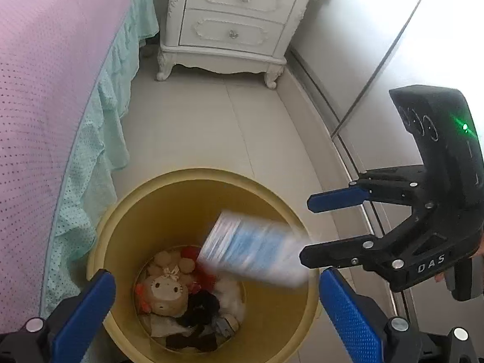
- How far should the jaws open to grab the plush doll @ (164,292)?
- Roughly 8.9 centimetres.
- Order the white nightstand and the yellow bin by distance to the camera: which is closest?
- The yellow bin.
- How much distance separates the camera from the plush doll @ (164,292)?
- Roughly 47.4 centimetres.
